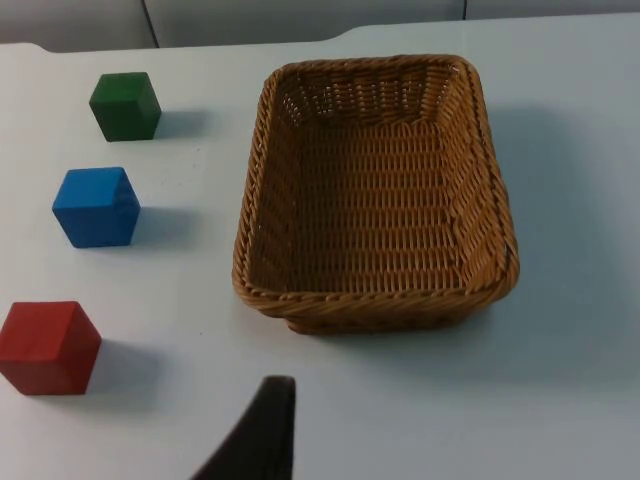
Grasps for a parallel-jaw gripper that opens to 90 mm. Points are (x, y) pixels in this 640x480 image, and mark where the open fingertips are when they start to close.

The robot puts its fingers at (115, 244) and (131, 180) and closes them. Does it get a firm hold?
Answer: Yes

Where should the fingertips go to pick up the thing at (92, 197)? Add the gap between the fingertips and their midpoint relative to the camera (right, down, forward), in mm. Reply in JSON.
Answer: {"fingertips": [[50, 227], [147, 187]], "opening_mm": 90, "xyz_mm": [-196, -45, 550]}

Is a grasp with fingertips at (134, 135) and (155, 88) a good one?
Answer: Yes

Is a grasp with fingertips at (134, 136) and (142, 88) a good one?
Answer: Yes

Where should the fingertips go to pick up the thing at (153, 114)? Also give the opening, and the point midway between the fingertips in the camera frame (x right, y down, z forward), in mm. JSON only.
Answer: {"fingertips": [[89, 124], [163, 114]], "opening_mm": 77, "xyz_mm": [-199, -142, 634]}

